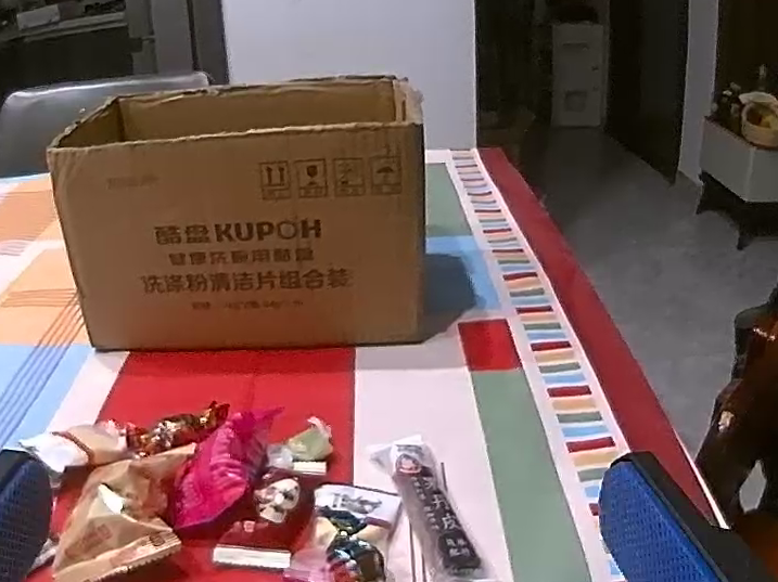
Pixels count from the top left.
Q1. I'd like to know the width of the cardboard box at (228, 216).
A: 9.0 inches
B: 5.5 inches
C: 14.9 inches
A1. A

Q2. How far does the camera sit from the cardboard box at (228, 216)?
A: 30.4 inches
B: 15.8 inches
A2. B

